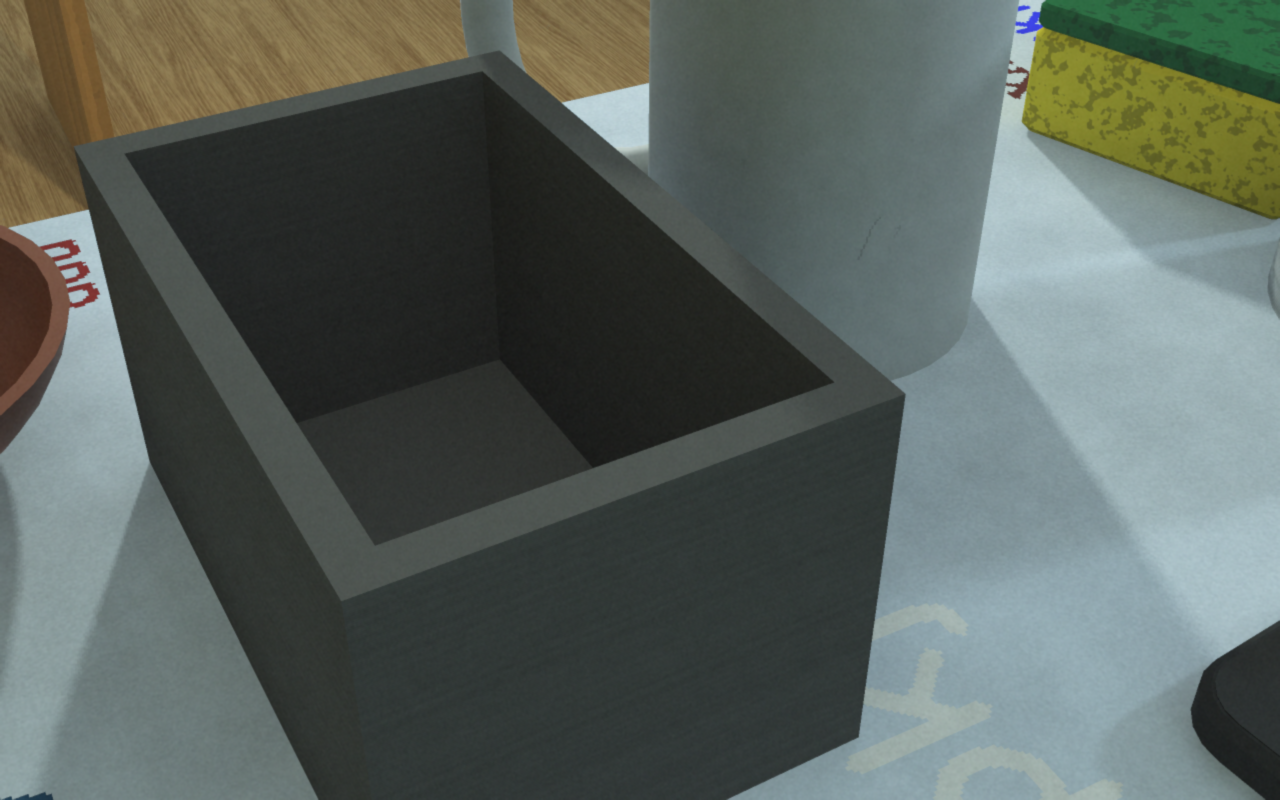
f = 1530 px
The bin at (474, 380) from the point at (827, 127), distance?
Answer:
8.1 cm.
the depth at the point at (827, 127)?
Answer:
25.9 cm.
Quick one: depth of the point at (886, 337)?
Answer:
28.7 cm.
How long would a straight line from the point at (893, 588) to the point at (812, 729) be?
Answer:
4.0 cm.
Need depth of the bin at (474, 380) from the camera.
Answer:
28.8 cm.
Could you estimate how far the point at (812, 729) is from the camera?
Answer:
21.6 cm.
